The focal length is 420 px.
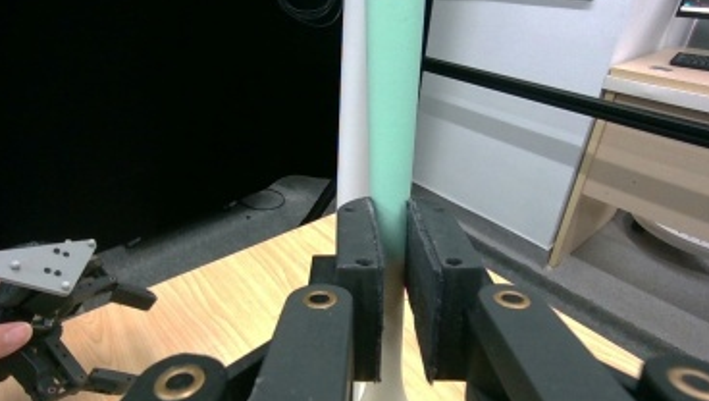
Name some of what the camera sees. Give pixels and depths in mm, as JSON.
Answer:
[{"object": "teal handle", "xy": [393, 101], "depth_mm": 89}]

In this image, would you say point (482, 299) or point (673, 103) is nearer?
point (482, 299)

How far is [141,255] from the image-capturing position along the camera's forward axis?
1556 mm

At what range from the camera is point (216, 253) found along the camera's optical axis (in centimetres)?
159.2

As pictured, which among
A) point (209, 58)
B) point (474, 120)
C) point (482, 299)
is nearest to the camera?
point (482, 299)

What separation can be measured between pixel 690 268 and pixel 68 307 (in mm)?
1949

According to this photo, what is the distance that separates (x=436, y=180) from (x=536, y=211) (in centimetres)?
47.5

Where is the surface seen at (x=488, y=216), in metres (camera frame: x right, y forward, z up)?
(0.552, 1.727, -0.068)

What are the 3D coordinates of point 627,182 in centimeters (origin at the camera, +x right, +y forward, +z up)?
(84.2, 128.8, 5.6)

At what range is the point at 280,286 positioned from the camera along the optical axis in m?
0.56

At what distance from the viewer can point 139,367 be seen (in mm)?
444

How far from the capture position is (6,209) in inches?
48.11

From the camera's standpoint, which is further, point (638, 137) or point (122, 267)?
point (122, 267)

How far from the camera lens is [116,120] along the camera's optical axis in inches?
51.76

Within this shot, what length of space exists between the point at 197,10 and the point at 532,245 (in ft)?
4.71

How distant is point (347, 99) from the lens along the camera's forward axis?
0.537 feet

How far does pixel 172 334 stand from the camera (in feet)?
1.59

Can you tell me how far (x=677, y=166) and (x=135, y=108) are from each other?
5.347 ft
